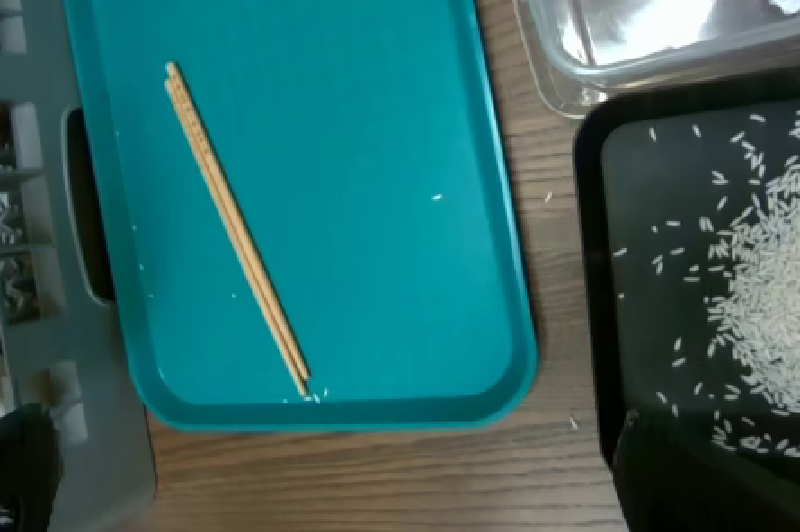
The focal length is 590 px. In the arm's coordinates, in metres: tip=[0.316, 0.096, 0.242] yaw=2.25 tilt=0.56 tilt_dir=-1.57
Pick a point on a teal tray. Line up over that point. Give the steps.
Teal tray: pixel (301, 0)
Where the gripper would land: (535, 254)
Offset right in the picture ~ -0.147 m
Offset up in the picture ~ 0.149 m
Picture right, in the arm's axes = (cos(yaw), sin(yaw)) = (cos(2.25), sin(2.25)) = (-0.628, 0.778)
Picture up, in the arm's axes = (-sin(yaw), cos(yaw)) = (-0.778, -0.628)
Move = offset right * picture right + offset up * picture up = -0.147 * (-0.628, 0.778) + 0.149 * (-0.778, -0.628) = (-0.024, -0.208) m
Goal = tip + move = (0.316, 0.096) + (-0.024, -0.208) = (0.292, -0.112) m
Distance to move = sqrt((-0.024)**2 + (-0.208)**2) = 0.209 m
Already lined up (within 0.02 m)? 0.209 >= 0.02, so no
